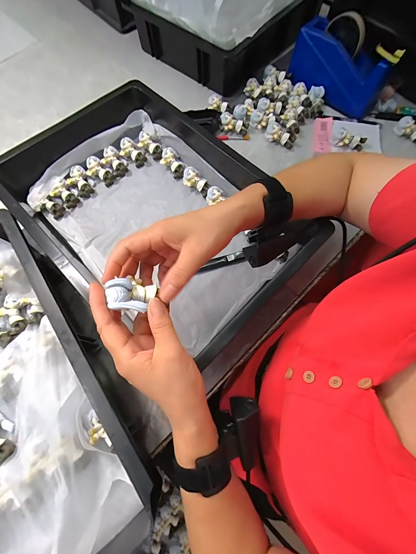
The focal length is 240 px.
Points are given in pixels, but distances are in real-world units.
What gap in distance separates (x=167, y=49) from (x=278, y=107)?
0.276 m

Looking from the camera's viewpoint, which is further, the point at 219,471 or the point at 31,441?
the point at 31,441

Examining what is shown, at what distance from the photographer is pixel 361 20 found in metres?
0.379

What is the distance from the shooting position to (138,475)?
0.764 feet

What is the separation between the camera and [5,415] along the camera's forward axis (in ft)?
1.035

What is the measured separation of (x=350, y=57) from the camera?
1.355ft

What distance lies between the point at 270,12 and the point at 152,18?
23.3cm

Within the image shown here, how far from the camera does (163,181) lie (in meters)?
0.469

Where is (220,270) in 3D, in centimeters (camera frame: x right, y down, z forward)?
(2.1, -1.1, 40.7)

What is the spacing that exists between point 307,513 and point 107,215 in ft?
1.532

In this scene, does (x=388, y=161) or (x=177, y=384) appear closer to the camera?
(x=177, y=384)

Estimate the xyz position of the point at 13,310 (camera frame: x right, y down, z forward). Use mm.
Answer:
(-284, 48, 348)

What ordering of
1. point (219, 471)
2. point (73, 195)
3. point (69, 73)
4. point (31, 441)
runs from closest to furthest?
point (219, 471) < point (31, 441) < point (73, 195) < point (69, 73)

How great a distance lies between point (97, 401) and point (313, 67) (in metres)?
0.655

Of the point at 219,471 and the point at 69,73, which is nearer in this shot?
the point at 219,471

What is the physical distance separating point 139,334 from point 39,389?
14.9cm

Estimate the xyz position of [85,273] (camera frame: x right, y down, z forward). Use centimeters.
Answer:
(-20.0, -0.6, 38.8)

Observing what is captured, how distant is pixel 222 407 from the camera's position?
0.409m

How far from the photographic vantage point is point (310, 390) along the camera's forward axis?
9.01 inches

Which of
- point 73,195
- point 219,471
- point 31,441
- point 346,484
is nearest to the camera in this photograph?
point 346,484

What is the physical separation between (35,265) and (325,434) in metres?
0.366

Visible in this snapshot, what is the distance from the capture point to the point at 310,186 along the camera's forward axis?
298mm

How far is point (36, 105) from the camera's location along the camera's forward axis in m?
0.526
